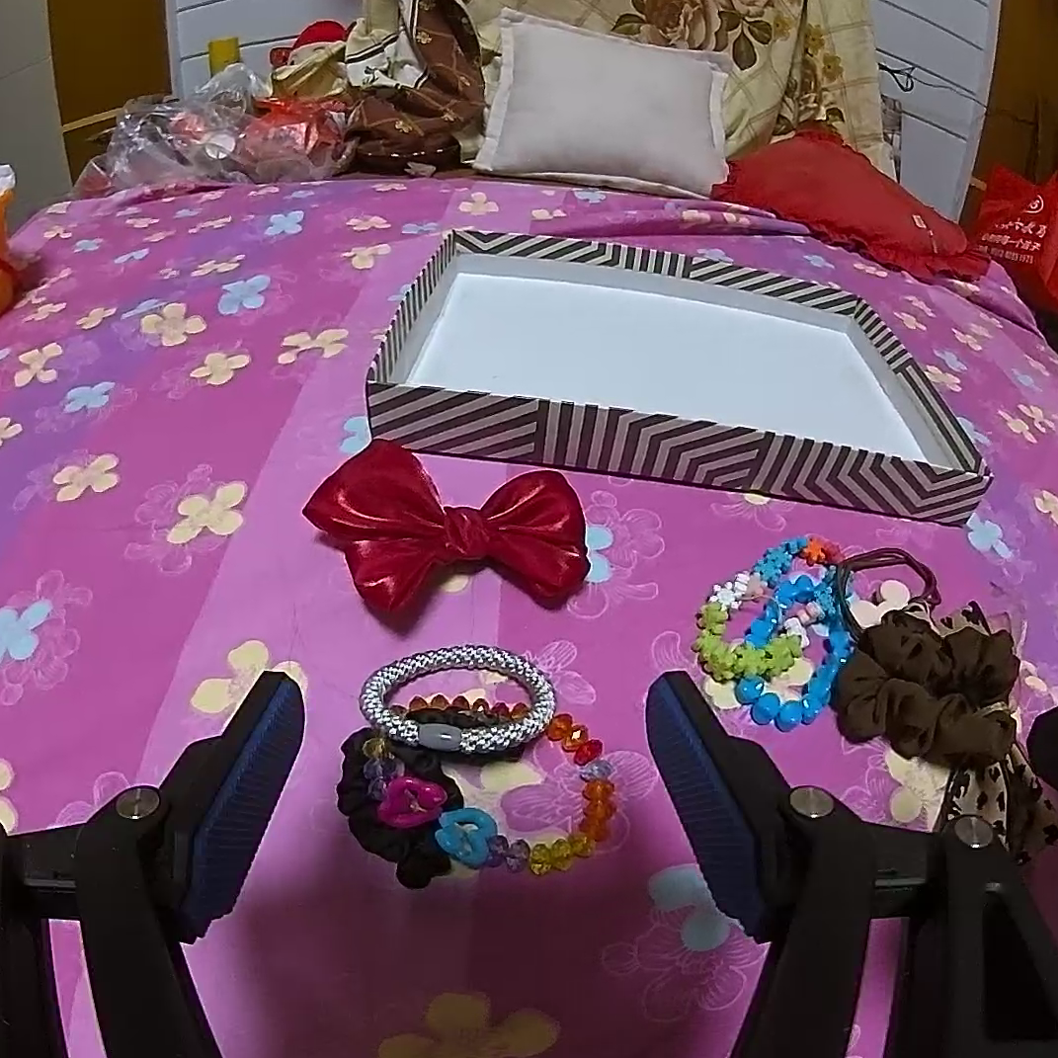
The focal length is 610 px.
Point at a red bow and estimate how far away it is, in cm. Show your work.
Position in the image: (377, 504)
Edge pixels: (322, 531), (582, 511)
Span in the image = √((582 − 322)² + (531 − 511)²) = 261 px
True span ≈ 10.3 cm
Distance = focal length × true span / span in the image = 610 × 10.3 / 261 = 24.1 cm
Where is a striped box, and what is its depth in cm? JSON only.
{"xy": [427, 419], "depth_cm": 26.8}
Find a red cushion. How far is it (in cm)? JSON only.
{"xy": [811, 178], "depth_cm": 65.8}
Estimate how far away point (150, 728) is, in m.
0.180
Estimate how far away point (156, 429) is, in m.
0.300
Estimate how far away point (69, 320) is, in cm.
41.6
